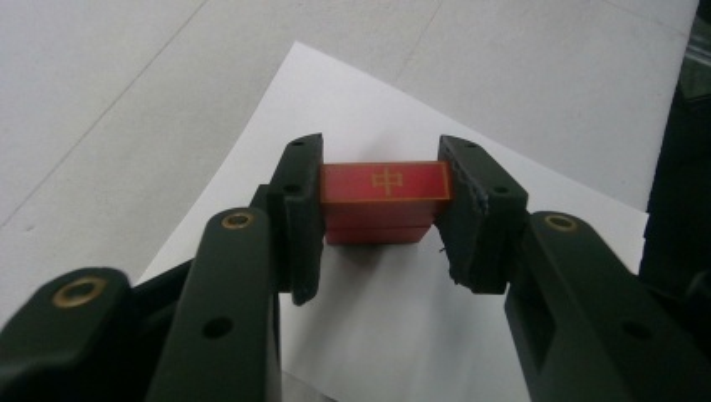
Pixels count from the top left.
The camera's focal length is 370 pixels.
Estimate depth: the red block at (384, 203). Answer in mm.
97

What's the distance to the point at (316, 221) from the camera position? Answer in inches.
3.5

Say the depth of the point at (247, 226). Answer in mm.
75

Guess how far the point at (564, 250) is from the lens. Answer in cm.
6.9

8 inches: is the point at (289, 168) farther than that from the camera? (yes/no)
no

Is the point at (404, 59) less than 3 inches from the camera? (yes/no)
no

